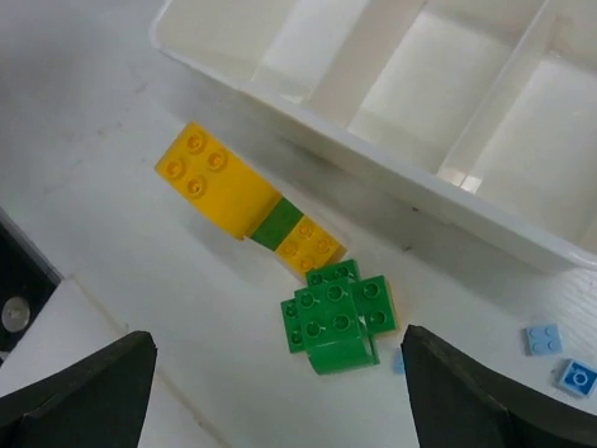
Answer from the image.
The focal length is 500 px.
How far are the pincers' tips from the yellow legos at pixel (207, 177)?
Estimated at 11.7 cm.
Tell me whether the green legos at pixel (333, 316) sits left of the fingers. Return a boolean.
False
